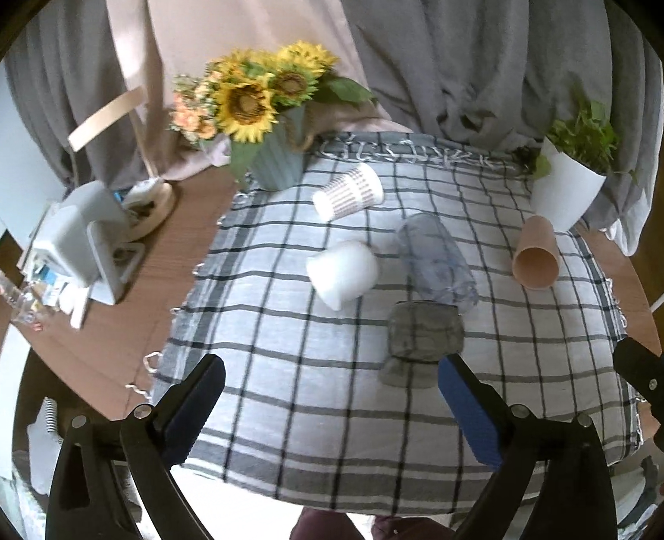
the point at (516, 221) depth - 389 millimeters
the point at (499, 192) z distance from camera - 441 millimeters
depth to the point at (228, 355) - 289 millimeters
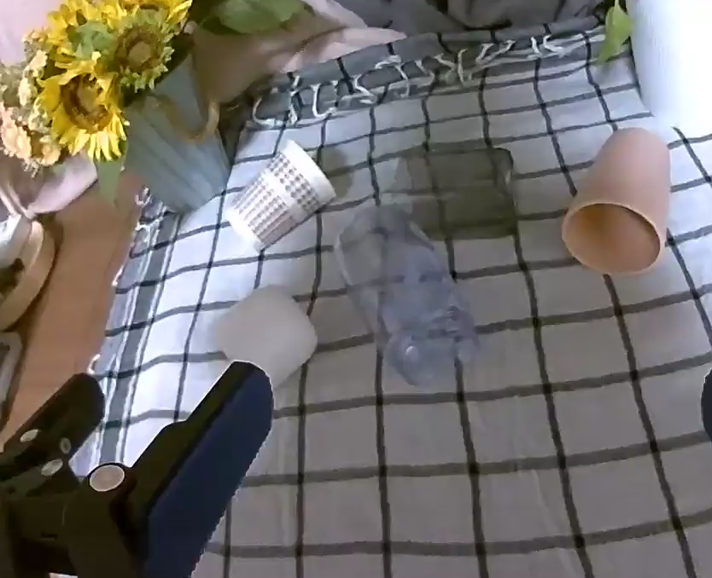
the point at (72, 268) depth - 631 millimeters
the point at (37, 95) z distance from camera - 382 millimeters
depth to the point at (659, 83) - 394 millimeters
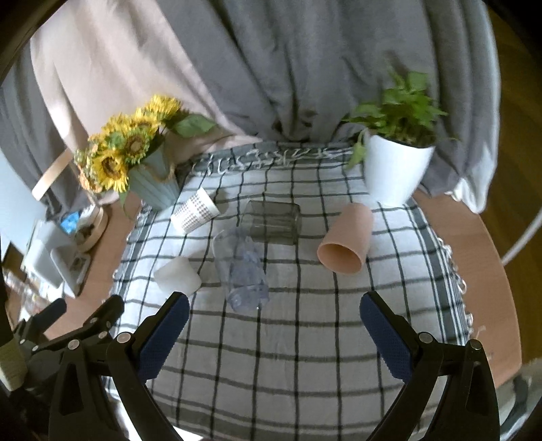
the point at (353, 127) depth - 468 millimeters
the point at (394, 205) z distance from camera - 384 millimeters
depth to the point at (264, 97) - 395 millimeters
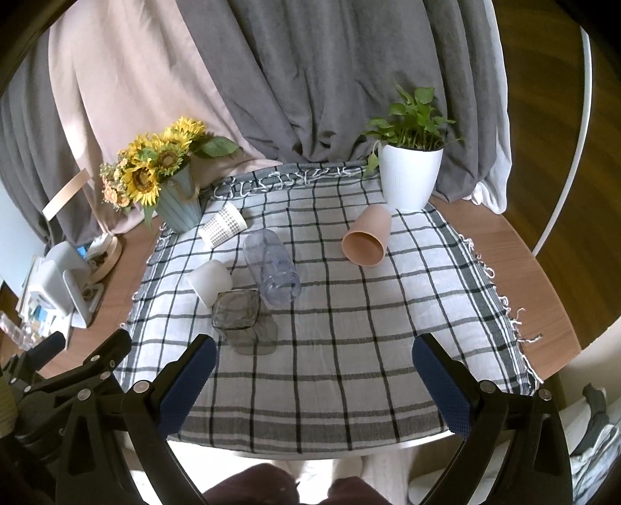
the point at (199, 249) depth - 501 millimeters
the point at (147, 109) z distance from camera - 409 millimeters
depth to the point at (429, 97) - 354 millimeters
